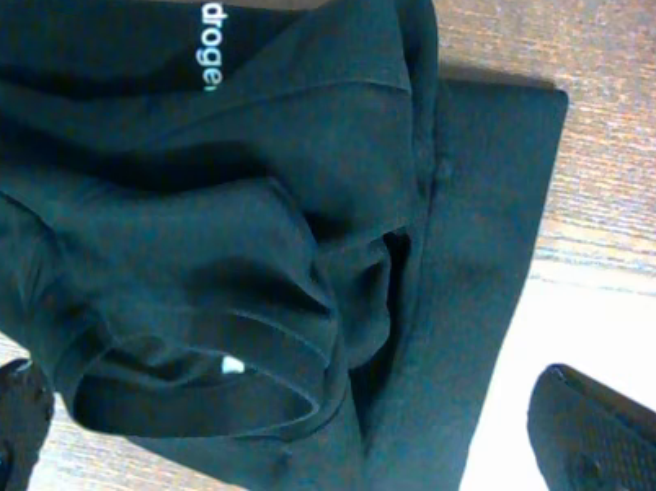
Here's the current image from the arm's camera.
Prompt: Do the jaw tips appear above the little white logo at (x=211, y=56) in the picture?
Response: No.

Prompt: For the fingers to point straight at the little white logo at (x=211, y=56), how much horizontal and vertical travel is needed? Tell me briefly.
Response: 3.6 centimetres left and 2.8 centimetres up.

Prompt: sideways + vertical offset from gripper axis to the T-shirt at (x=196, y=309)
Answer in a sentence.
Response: It's 3.5 centimetres left and 5.1 centimetres down in the gripper's frame.

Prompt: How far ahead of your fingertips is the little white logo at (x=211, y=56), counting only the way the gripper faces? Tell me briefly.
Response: 17.7 centimetres along the approach axis.

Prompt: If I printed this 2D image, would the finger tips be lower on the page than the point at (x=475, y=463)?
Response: No.

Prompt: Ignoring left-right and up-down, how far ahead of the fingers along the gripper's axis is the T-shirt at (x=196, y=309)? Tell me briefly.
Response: The T-shirt at (x=196, y=309): 9.2 centimetres.

